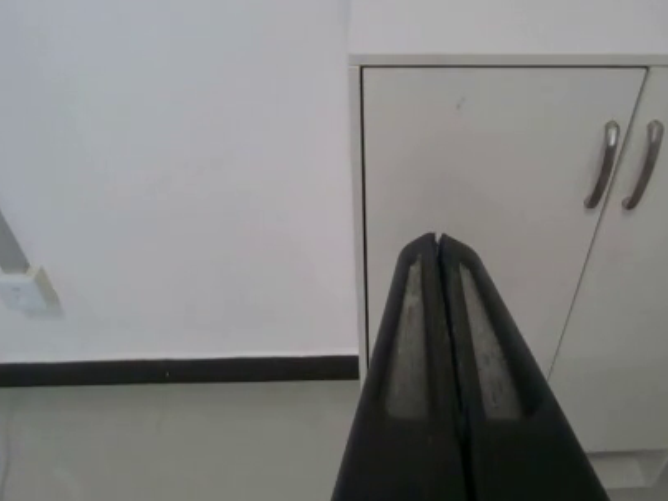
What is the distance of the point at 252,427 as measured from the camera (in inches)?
36.98

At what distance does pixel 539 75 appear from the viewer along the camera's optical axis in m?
0.40

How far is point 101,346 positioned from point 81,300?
0.11 metres

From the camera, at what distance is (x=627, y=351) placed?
0.59 meters

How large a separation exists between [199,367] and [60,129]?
459mm

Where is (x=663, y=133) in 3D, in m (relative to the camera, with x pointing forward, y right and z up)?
(0.423, 0.272, 0.098)

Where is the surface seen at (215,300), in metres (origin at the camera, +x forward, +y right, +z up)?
(0.896, -0.189, -0.081)

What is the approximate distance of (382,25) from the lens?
1.436 feet

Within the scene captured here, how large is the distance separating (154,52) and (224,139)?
0.409 feet

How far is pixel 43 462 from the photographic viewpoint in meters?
0.93

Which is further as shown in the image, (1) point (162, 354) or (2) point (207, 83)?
(1) point (162, 354)

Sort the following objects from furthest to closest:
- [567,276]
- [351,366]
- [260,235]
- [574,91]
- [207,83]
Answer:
[351,366]
[260,235]
[207,83]
[567,276]
[574,91]

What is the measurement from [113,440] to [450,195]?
77.3 centimetres

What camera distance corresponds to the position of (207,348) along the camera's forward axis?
966 mm

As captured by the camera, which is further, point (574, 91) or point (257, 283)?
point (257, 283)

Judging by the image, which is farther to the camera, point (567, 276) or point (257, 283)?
point (257, 283)

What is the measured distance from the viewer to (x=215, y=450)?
91.6cm

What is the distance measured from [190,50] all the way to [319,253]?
32.8 cm

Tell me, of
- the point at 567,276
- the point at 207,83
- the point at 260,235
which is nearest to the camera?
the point at 567,276

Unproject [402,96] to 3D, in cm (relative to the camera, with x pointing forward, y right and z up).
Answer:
(40.3, 5.1, 11.3)

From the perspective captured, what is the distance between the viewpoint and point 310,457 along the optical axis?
89.1 centimetres

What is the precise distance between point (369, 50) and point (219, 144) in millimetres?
378

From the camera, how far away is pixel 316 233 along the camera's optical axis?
80.9cm
